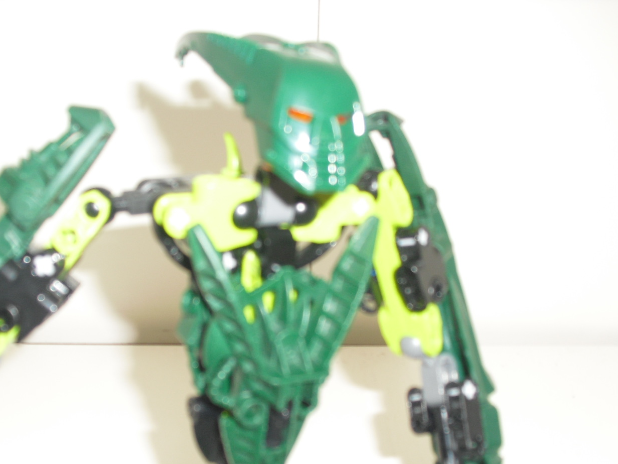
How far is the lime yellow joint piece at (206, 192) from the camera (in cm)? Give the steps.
Edges: (155, 221), (235, 143)
Physical size: about 4.0 cm
Size in the image = sqrt((235 - 155)^2 + (221 - 143)^2) = 112 px
Focal length: about 830 px
Distance from the camera = focal length * physical size / size in the image = 830 * 4.0 / 112 = 29.6 cm
